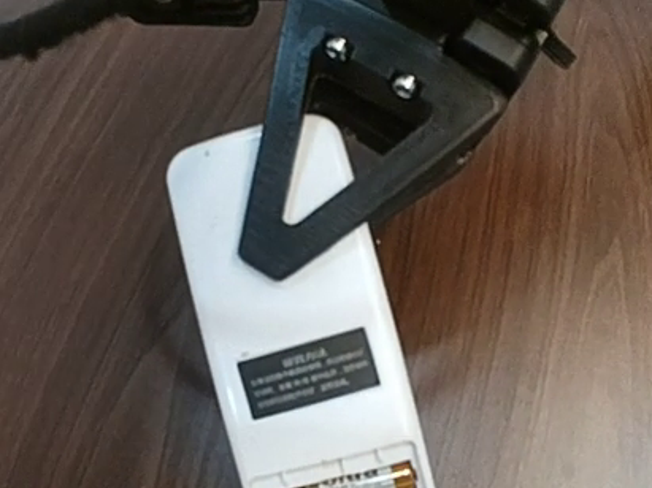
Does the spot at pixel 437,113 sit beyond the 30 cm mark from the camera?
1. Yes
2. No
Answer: 2.
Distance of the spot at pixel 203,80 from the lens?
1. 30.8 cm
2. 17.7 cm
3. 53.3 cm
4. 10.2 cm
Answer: 1.
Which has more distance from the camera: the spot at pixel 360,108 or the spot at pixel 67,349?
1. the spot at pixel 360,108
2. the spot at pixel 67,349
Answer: 2.
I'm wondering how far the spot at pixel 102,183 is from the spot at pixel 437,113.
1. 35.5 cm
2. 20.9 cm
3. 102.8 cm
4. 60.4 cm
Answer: 2.
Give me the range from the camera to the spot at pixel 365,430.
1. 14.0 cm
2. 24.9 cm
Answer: 1.
